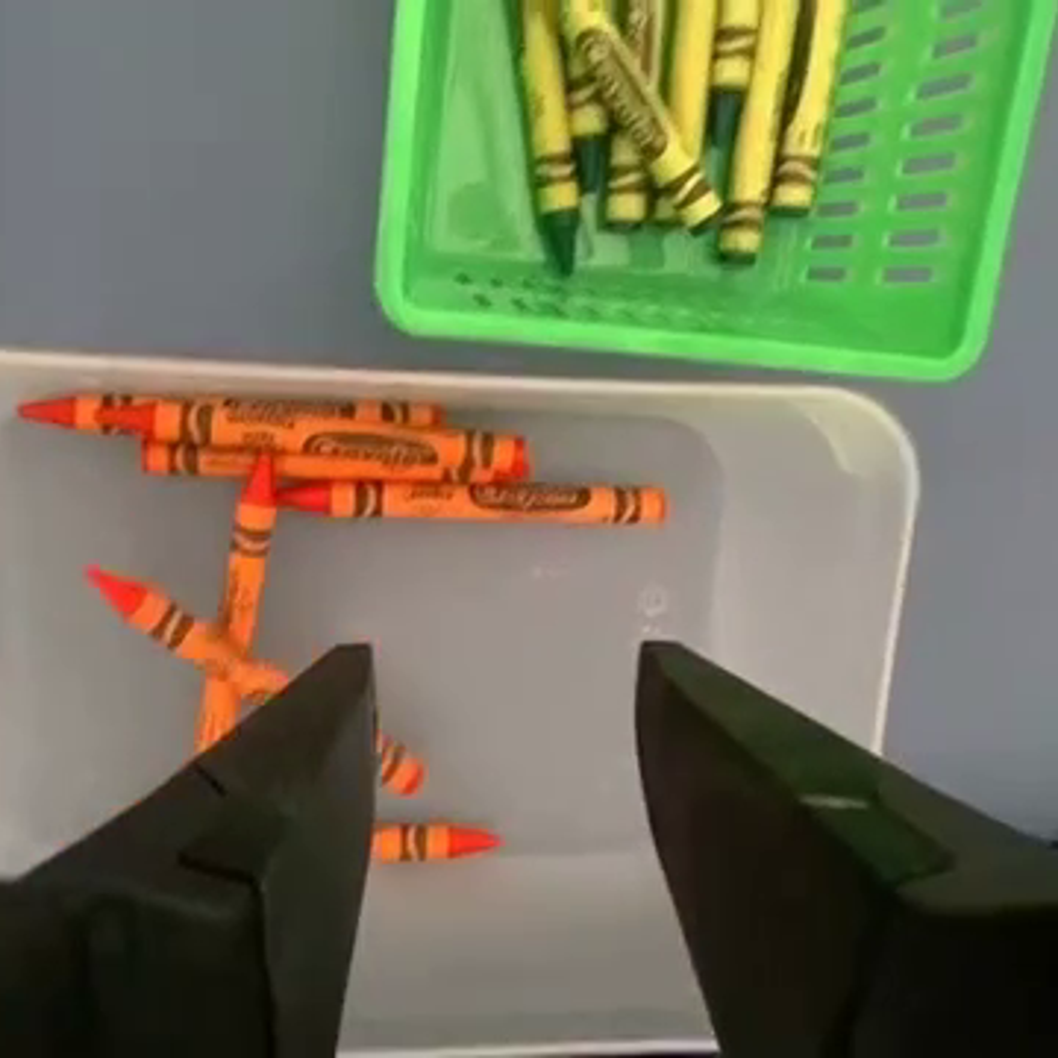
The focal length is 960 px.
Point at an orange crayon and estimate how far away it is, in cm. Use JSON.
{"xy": [509, 501], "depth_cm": 21.5}
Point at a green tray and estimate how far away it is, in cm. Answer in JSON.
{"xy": [862, 298], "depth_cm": 19.1}
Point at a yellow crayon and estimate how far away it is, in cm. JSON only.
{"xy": [627, 92], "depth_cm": 19.6}
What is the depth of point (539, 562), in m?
0.228
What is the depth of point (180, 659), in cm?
22.2
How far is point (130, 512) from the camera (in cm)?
21.6
